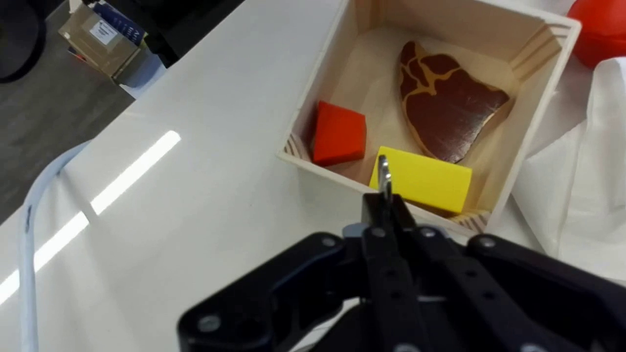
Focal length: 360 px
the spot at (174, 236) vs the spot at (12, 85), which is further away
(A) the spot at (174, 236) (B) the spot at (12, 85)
B
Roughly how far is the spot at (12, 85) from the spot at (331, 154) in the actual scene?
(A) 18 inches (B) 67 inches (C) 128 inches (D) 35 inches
B
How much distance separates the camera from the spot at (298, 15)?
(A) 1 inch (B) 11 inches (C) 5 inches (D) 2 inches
B
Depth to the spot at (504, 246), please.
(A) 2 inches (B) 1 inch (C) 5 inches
C
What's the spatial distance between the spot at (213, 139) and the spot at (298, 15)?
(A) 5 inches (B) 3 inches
A
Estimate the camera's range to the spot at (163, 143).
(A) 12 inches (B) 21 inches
A
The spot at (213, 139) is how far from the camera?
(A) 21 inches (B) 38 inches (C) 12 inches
C
